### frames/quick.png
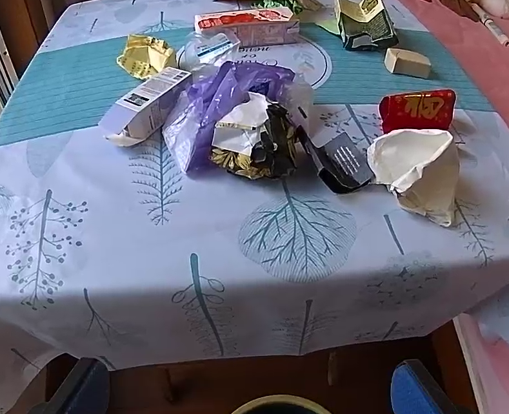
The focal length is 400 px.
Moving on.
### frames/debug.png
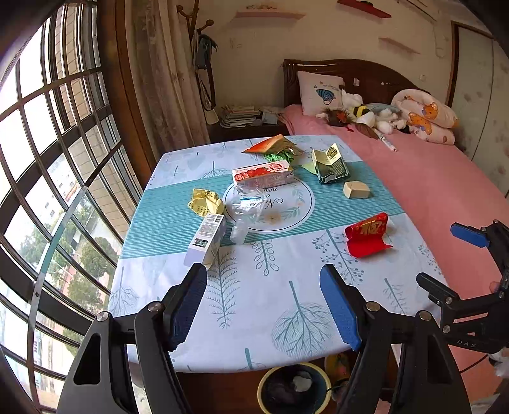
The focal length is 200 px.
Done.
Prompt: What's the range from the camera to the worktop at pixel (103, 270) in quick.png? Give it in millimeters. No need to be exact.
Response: 295 mm

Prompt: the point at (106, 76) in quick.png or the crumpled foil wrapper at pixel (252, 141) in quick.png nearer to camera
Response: the crumpled foil wrapper at pixel (252, 141) in quick.png

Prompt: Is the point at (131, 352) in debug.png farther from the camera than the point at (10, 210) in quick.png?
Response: no

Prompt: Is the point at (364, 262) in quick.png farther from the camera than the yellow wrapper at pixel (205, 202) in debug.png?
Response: no

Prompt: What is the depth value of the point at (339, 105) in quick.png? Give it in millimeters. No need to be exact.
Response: 435 mm

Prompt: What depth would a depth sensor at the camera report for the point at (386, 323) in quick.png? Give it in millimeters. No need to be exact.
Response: 375 mm

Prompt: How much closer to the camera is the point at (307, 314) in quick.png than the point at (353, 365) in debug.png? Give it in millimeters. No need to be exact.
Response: 296 mm

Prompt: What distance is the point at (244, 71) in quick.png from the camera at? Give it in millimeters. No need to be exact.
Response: 372 mm

